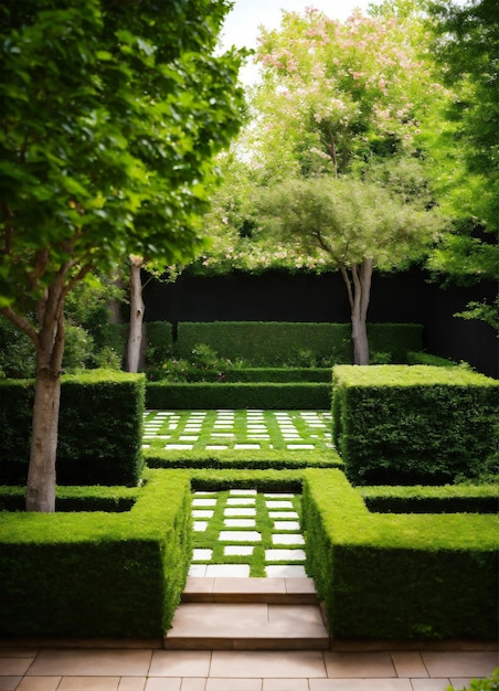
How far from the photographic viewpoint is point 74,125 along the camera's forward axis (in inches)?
158

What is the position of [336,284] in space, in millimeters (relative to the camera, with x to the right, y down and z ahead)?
(2510, -1775, 19453)

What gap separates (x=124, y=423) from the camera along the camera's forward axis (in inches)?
324

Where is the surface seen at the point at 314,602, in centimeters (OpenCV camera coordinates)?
(56, 223, 583)

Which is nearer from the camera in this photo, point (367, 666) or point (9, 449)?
point (367, 666)

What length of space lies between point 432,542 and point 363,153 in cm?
1525

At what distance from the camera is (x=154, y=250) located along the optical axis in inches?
187

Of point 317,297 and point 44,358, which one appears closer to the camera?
point 44,358

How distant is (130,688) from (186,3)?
4.78 meters

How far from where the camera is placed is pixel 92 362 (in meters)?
16.1

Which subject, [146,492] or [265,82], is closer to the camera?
[146,492]

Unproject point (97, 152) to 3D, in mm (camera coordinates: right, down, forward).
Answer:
(-922, -1170, 4078)

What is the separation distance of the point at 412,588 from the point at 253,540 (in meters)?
2.28

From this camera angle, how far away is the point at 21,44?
3.60m

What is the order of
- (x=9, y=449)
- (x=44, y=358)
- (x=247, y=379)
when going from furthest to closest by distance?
(x=247, y=379), (x=9, y=449), (x=44, y=358)

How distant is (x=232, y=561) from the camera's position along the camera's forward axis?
6484 mm

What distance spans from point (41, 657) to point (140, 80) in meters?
4.35

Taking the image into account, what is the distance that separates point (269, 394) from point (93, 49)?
12.1m

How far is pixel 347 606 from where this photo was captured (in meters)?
5.10

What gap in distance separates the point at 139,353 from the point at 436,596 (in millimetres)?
14310

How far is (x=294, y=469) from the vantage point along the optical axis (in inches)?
380

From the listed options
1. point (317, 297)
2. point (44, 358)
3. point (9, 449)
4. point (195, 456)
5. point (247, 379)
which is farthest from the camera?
point (317, 297)

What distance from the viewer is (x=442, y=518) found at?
232 inches
